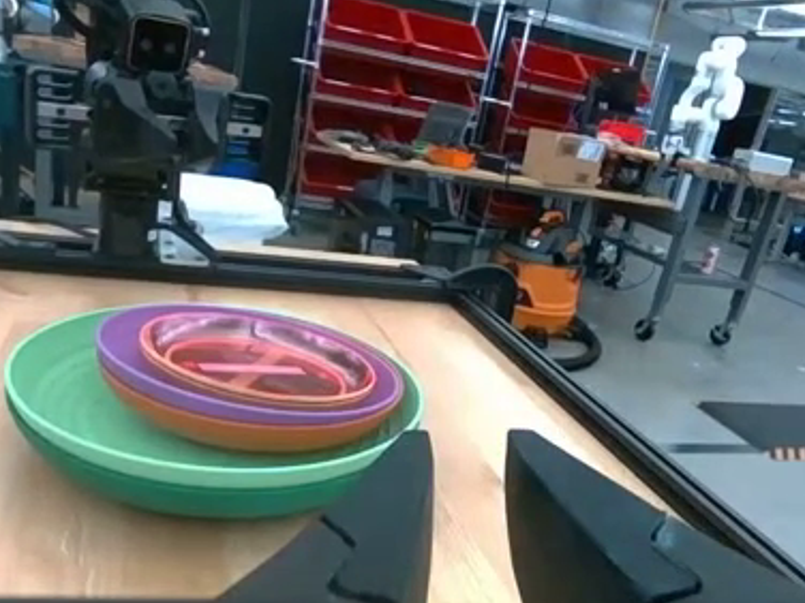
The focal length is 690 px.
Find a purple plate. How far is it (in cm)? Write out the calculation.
Position in the image: (138, 356)
Endpoints: (97, 347), (401, 385)
Apparent span = sqrt((401 - 97)^2 + (385 - 347)^2) = 306 px
Real span ≈ 18.7 cm
Depth = focal length * real span / apparent span = 690 * 18.7 / 306 = 42.2 cm
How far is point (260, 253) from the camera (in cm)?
81.8
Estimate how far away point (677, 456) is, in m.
2.547
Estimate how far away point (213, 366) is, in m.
0.460
